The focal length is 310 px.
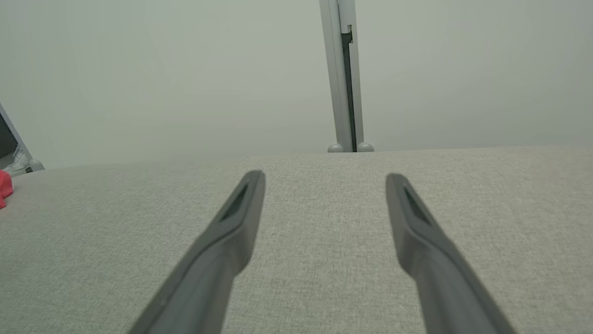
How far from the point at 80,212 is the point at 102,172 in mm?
147

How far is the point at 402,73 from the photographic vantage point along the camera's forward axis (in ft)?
2.041

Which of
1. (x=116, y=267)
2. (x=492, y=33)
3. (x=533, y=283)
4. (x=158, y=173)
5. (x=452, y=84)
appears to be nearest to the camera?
(x=533, y=283)

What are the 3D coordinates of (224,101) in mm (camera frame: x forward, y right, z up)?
(759, -170, 159)

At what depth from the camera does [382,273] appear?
0.739 ft

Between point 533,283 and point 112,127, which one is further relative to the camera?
point 112,127

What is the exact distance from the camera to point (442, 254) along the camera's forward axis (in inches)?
2.77

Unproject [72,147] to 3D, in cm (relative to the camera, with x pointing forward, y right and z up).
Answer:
(97.1, -66.2, 6.0)

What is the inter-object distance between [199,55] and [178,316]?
2.426ft

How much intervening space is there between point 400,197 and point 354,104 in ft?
2.040

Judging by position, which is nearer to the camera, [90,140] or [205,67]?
[205,67]

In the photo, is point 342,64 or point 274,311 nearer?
point 274,311

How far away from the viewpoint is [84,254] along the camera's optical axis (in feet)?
1.030

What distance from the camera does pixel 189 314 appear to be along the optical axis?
6.3 cm

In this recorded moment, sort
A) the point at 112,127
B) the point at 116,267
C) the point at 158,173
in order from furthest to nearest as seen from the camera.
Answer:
the point at 112,127 → the point at 158,173 → the point at 116,267

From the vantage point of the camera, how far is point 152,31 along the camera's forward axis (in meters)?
0.720

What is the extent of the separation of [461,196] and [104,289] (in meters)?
0.328

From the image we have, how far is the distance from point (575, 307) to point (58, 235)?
0.471 metres

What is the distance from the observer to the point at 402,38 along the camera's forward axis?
590mm

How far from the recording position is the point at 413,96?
0.638 meters

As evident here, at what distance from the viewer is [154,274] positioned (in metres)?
0.271

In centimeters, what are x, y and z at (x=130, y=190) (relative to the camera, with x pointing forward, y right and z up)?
(43.2, -21.9, -3.1)

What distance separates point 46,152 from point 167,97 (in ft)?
1.704
